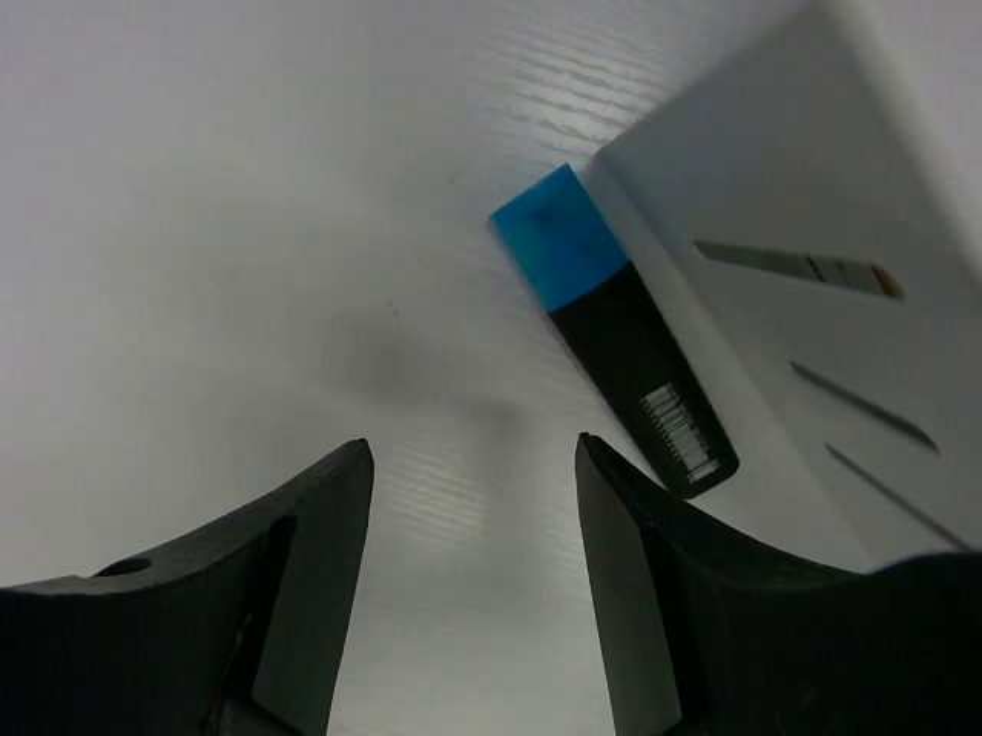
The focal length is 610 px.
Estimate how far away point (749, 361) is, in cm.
17.9
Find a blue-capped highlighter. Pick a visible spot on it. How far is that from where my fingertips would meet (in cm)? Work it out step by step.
Where the fingertips would meet: pixel (472, 451), depth ~ 14.9 cm
Blue-capped highlighter: pixel (591, 292), depth ~ 16.5 cm
Ahead = object depth - fingertip depth = 16.5 - 14.9 = 1.6 cm
Right of the fingertips ~ 3.2 cm
Down from the fingertips ~ -4.1 cm
Distance = sqrt(ahead**2 + right**2 + down**2) = sqrt(1.6**2 + 3.2**2 + (-4.1)**2) = 5.4 cm
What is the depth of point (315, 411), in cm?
19.0
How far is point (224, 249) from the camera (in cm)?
17.7
